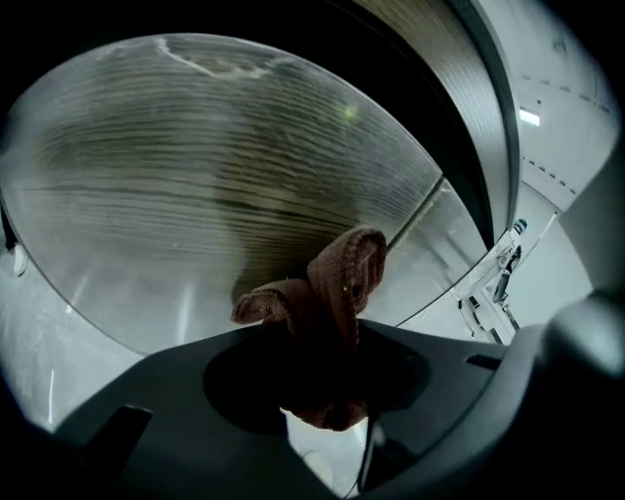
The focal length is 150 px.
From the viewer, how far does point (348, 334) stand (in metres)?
0.076

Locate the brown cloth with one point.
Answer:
[336, 293]

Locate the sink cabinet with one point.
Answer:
[195, 176]

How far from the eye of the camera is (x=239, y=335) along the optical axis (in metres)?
0.070

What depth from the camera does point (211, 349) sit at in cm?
5.7
